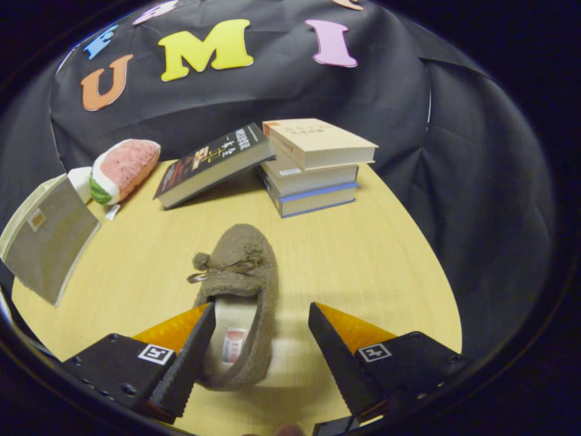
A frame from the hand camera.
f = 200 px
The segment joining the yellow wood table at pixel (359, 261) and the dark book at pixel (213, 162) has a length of 32.6 cm.
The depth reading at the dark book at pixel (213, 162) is 34.5 cm.
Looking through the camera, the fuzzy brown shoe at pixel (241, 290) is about 17.9 cm away.
